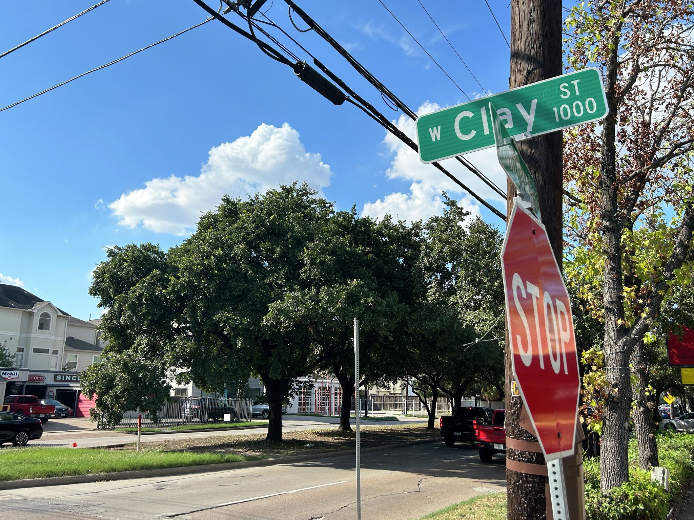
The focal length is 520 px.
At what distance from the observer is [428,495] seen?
452 inches

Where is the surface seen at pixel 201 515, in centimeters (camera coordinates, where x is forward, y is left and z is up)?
(906, 255, -447)

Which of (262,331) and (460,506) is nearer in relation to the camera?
(460,506)

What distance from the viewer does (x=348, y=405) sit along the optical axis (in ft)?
93.5

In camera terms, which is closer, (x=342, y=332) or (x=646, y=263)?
(x=646, y=263)

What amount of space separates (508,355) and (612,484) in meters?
5.90

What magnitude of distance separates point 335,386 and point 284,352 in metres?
49.3

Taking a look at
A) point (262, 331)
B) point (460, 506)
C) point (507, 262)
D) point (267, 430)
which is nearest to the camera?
point (507, 262)

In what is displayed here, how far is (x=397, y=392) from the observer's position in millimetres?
73250

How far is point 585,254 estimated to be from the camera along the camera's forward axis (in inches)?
334

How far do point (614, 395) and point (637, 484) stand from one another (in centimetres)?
139

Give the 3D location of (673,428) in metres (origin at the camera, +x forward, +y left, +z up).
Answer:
(35.16, -22.12, -11.45)

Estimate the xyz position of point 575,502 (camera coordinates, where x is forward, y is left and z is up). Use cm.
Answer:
(256, -113, -120)

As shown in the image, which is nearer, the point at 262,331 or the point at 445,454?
the point at 262,331

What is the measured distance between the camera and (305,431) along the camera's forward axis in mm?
28422

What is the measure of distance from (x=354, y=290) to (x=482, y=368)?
13.9 m

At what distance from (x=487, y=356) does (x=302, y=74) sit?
17.9 metres

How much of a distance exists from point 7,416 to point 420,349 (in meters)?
16.9

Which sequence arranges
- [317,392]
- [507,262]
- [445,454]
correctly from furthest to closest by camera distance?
[317,392]
[445,454]
[507,262]

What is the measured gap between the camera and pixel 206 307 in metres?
17.1

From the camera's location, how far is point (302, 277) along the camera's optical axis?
17344mm

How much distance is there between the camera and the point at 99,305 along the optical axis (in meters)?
19.4

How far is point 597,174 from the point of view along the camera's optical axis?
8172 mm
